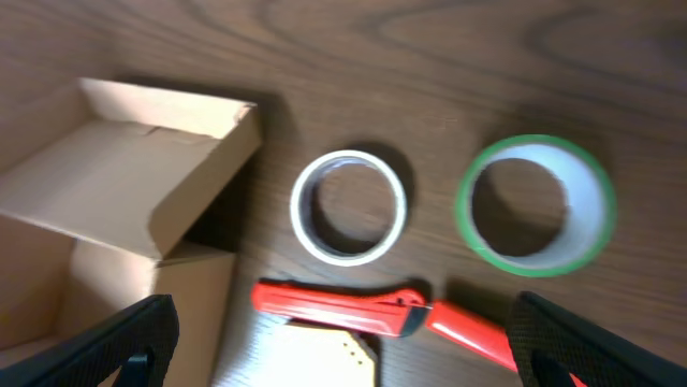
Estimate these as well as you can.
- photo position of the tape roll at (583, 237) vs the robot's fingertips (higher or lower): Higher
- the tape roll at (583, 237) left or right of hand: Right
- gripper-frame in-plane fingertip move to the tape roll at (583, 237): Right 16.2 cm, down 5.2 cm
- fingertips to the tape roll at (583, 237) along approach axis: 12.7 cm
